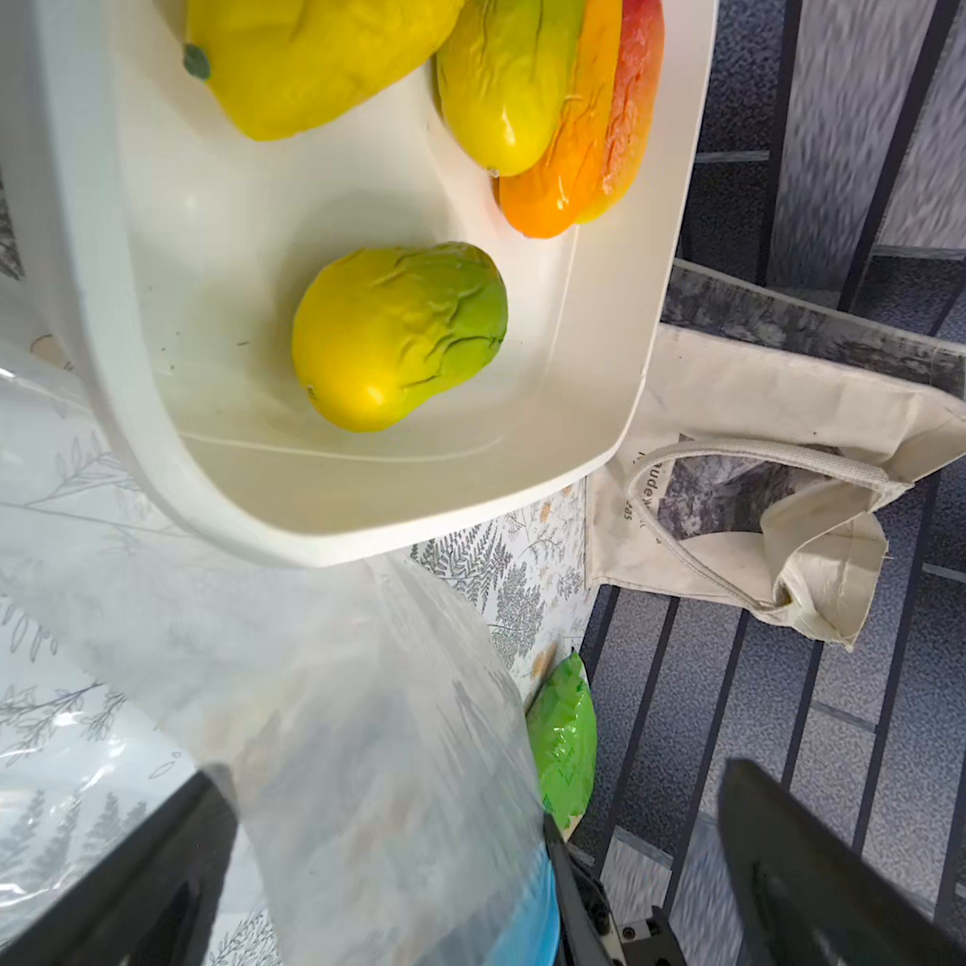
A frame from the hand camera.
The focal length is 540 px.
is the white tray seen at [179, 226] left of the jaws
yes
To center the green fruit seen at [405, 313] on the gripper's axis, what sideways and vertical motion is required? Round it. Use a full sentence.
The alignment correction needed for the green fruit seen at [405, 313] in the end effector's frame is 1 inch left and 2 inches up.
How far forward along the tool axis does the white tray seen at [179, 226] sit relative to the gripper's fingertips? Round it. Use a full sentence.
For the fingertips to be even with the white tray seen at [179, 226], the arm must advance 4 inches.
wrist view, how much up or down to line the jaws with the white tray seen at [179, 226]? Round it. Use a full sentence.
The vertical component of the white tray seen at [179, 226]'s offset from the gripper axis, in the wrist image, is 3 inches up.
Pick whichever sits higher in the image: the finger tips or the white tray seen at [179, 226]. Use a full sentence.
In the image, the white tray seen at [179, 226] appears higher than the finger tips.
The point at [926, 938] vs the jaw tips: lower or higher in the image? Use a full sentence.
In the image, the point at [926, 938] appears lower than the jaw tips.
